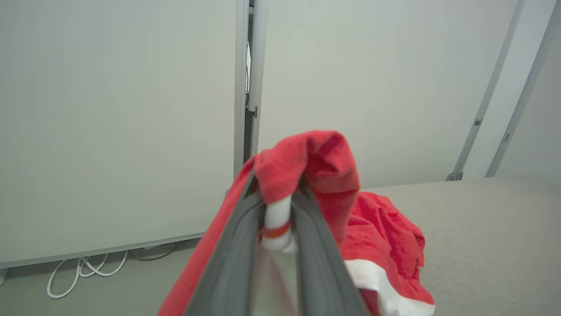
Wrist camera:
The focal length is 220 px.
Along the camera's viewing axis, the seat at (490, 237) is 36.5 centimetres out.
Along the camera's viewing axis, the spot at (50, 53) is 42.3 centimetres out.
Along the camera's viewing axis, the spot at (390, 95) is 78.4 centimetres out.
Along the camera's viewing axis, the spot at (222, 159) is 65.6 centimetres out.
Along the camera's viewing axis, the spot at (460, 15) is 74.6 centimetres out.
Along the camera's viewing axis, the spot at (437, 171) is 109.0 centimetres out.
